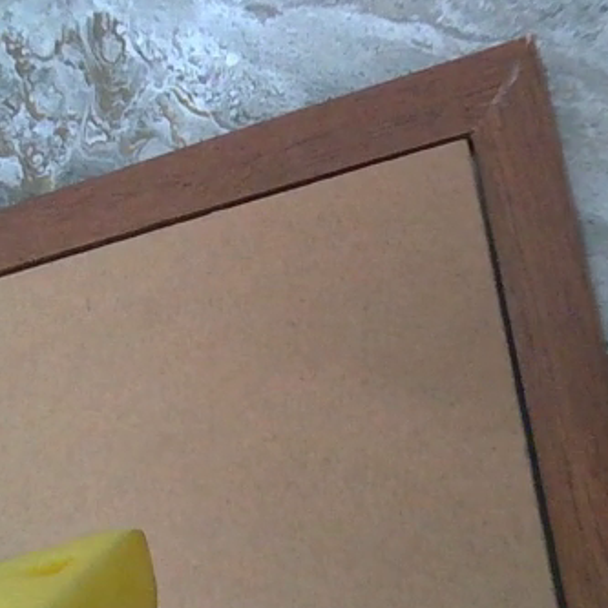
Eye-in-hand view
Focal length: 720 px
left/right distance from the fingertips to the rail at [566, 380]
Report lengths in centimeters. No need to be exact. Say it as you would aloud.
Right by three centimetres

What's the straight-line gap from fingertip to the board at [238, 433] in centimeters? No need to be exact. Say it as you would aloud.
Seven centimetres

fingertips to the rail at [566, 380], forward component along the gripper's axis only in centimeters? No need to be exact. Say it as you would aloud.
Five centimetres

